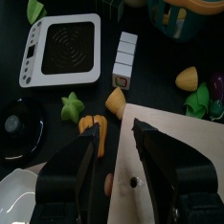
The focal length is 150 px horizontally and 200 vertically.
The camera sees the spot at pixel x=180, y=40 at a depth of 34.3 centimeters.
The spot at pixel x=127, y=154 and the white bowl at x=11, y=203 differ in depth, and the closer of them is the spot at pixel x=127, y=154.
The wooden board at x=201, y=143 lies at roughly 16.7 centimeters from the camera.
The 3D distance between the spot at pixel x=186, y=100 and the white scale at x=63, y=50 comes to 26.8 centimeters.
